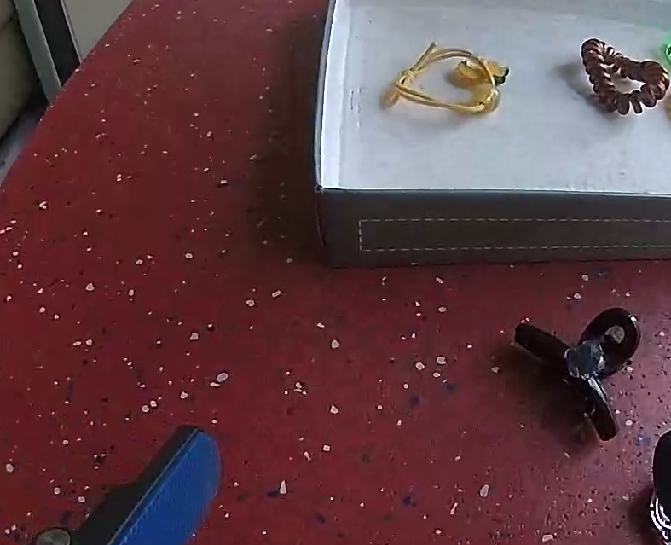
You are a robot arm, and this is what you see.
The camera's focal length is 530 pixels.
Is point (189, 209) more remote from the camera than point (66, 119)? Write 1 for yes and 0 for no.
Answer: 0
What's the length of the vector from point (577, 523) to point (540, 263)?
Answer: 9.2 cm
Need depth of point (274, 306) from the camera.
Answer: 17.6 cm
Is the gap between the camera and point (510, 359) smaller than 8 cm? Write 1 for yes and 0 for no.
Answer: 0
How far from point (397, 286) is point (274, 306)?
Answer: 4.2 cm
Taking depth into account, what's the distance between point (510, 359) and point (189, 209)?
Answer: 13.7 cm
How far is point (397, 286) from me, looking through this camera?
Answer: 17.7 cm
